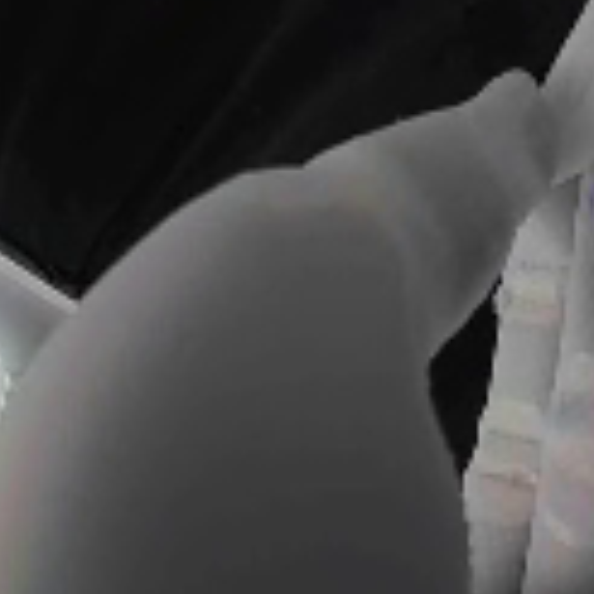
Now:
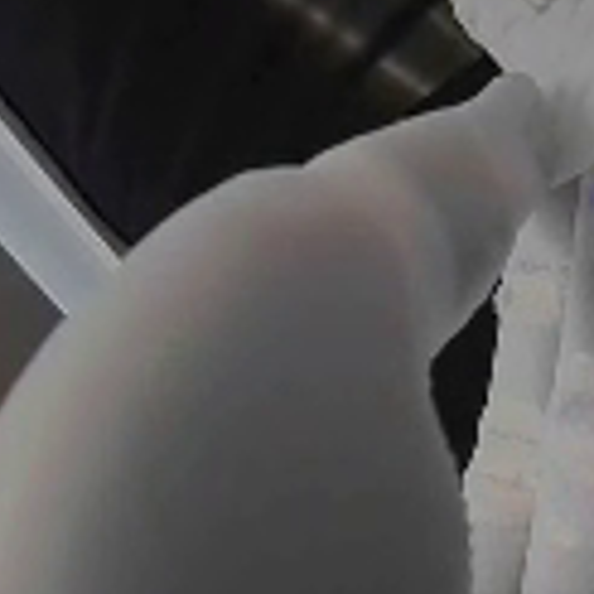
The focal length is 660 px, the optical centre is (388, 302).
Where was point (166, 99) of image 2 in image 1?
out of view
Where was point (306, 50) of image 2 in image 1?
out of view
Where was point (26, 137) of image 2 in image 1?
out of view
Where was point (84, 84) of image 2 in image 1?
out of view
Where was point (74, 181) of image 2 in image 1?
out of view
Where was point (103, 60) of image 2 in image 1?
out of view
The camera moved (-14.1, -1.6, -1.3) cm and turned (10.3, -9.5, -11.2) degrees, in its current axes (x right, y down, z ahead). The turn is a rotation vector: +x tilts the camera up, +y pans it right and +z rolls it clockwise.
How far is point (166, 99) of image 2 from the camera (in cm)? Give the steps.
Same point in image 1: out of view, so can't triangulate
Depth ≈ 128.2 cm
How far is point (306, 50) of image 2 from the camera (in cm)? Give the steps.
Same point in image 1: out of view, so can't triangulate
Depth ≈ 121.4 cm
